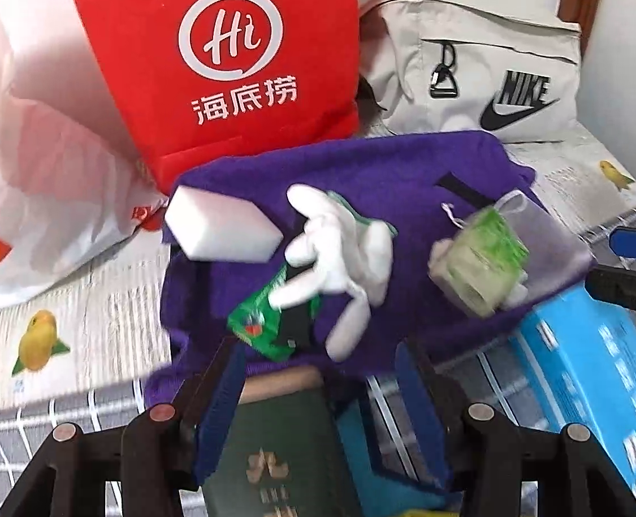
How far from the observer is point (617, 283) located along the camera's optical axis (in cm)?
12.3

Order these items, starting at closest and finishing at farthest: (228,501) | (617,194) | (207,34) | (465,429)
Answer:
(465,429) → (228,501) → (207,34) → (617,194)

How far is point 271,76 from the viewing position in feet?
0.900

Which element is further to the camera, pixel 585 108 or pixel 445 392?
pixel 585 108

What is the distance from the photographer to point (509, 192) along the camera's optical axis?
1.006ft

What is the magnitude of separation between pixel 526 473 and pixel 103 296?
336 mm

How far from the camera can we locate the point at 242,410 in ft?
0.551

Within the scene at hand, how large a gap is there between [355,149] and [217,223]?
0.547 ft

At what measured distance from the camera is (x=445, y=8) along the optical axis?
10.79 inches

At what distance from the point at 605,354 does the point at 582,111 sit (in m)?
0.612

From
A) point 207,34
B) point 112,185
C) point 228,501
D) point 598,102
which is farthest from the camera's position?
point 598,102

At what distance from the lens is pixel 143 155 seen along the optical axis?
30.2 centimetres

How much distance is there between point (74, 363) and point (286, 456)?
0.218 metres

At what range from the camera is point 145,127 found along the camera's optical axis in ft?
0.907

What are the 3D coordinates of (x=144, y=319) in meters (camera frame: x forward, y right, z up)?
(0.269, -0.149, -0.052)

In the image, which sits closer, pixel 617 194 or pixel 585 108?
pixel 617 194

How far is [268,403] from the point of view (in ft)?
0.560

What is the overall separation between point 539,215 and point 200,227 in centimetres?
28.7

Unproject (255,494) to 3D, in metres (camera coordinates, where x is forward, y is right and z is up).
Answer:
(0.143, -0.032, -0.117)

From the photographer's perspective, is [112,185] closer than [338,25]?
No

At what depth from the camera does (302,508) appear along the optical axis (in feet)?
0.454

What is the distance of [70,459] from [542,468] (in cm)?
11.1

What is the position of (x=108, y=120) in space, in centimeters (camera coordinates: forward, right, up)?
(34.2, -25.4, 16.6)
